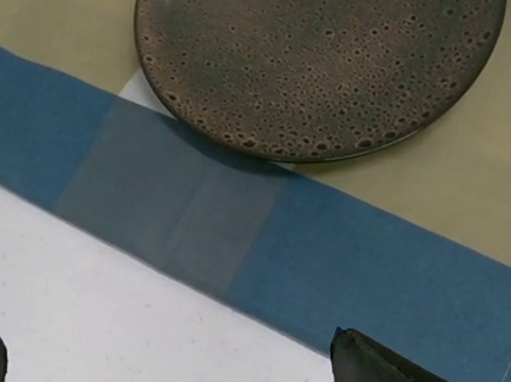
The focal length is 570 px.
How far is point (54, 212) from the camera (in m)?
0.399
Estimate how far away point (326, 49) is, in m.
0.381
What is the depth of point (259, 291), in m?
0.356
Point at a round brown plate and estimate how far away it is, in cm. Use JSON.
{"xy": [298, 39], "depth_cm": 38.7}
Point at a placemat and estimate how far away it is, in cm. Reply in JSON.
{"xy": [446, 244], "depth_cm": 34.0}
